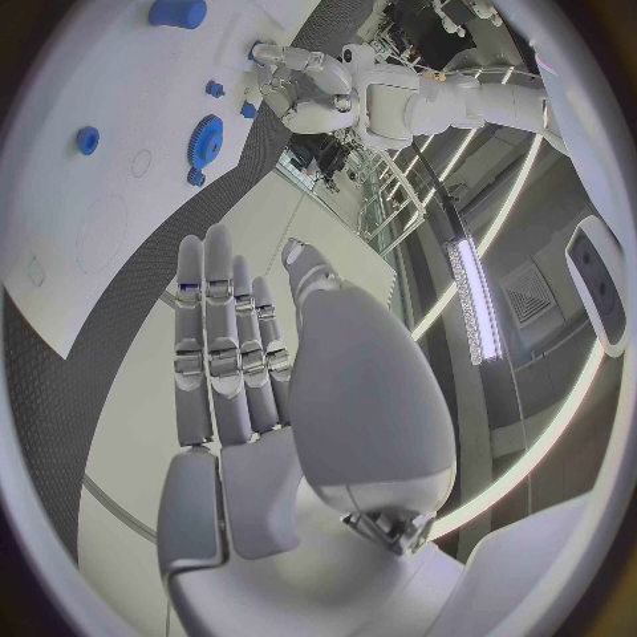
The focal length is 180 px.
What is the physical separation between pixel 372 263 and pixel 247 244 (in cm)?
97.4

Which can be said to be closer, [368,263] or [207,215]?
[207,215]

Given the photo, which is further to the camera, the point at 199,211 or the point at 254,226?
the point at 254,226

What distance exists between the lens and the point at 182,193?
199 mm

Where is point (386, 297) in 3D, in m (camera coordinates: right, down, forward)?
(0.638, -0.143, 1.483)

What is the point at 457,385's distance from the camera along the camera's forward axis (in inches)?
70.49

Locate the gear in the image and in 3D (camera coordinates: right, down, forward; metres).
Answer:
[205,138], at (-0.133, -0.178, 0.156)

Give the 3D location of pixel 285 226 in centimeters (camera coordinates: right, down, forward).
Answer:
(-19.0, -52.0, 119.9)

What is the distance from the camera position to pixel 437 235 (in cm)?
252.5

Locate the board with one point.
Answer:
(93, 173)

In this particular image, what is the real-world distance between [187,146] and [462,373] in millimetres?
2668

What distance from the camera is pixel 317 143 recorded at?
1.513 m

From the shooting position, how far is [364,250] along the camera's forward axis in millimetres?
1381

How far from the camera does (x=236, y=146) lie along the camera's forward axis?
27.0cm

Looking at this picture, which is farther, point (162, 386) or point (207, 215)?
point (162, 386)

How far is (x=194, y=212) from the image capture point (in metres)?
0.279

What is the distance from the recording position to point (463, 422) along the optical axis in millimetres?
1572

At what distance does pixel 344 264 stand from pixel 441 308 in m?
0.998

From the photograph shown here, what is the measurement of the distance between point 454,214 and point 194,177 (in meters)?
0.830
